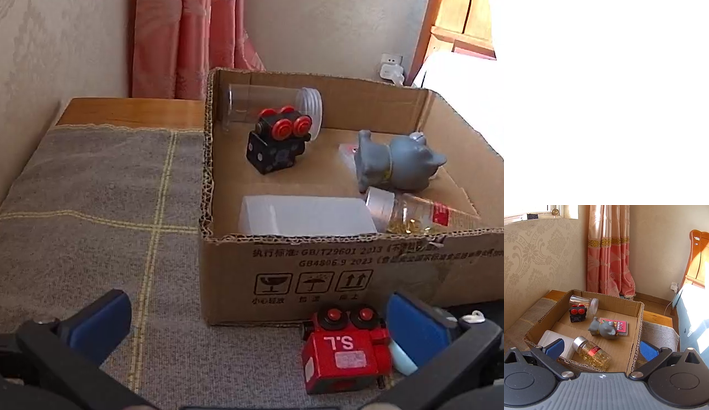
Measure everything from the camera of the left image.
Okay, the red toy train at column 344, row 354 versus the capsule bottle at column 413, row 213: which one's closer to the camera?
the red toy train

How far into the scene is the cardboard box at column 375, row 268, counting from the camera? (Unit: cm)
22.9 cm

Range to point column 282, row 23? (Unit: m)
1.363 m

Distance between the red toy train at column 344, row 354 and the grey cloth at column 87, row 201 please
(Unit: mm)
230 mm

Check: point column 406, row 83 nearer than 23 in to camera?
nope

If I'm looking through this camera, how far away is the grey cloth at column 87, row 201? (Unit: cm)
32.1 cm

